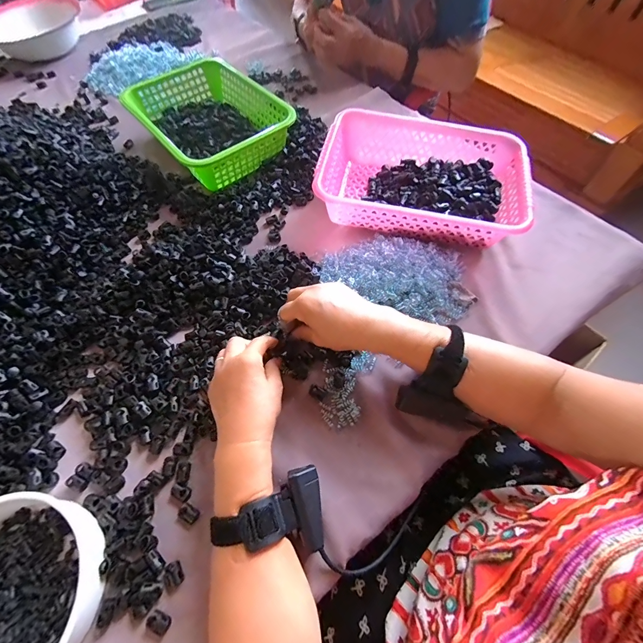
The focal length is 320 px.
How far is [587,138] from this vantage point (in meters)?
1.004

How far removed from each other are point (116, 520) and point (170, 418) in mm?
106

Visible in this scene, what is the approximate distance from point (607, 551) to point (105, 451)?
0.453m

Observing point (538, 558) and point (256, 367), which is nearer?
point (538, 558)

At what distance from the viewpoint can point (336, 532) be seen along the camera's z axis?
0.316m

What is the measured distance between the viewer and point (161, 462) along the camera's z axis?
35.5cm

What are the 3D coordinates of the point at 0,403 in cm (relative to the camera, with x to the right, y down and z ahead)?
(-37.5, 9.5, 37.2)

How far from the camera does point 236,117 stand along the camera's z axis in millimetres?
648

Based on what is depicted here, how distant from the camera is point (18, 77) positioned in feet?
2.667

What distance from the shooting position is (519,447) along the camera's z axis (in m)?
0.433

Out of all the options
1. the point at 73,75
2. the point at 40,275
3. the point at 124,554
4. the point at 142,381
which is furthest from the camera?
the point at 73,75

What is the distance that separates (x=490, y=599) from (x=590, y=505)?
3.92 inches

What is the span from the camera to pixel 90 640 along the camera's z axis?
0.290 m

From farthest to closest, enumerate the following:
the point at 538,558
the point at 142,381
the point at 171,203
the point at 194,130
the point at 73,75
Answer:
1. the point at 73,75
2. the point at 194,130
3. the point at 171,203
4. the point at 142,381
5. the point at 538,558

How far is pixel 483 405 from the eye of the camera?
0.345 m

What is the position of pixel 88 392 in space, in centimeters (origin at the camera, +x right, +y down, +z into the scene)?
(-29.1, 8.9, 39.7)

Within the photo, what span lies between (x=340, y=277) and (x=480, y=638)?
36.9cm

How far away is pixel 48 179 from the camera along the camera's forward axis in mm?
504

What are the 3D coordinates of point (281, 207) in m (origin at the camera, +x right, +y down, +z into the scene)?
(-0.069, -0.198, 0.551)

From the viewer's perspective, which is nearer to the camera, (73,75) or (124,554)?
(124,554)

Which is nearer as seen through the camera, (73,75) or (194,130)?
(194,130)

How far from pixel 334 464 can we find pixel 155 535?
19.3cm

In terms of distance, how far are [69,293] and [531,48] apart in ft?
5.937
